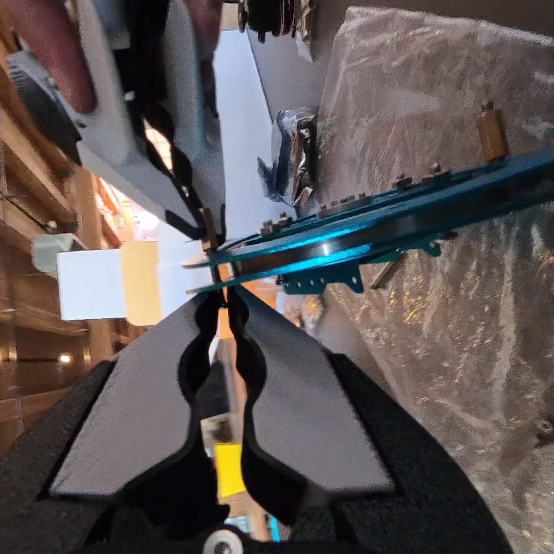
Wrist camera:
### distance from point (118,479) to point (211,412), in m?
Approximately 2.341 metres.

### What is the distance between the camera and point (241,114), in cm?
44.5 centimetres from the camera.

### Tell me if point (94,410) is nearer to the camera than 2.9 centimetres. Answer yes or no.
no

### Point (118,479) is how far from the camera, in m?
Looks like 0.058 metres.

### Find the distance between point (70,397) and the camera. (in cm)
About 7.3 centimetres from the camera.

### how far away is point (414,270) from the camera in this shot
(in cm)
20.4 centimetres from the camera.

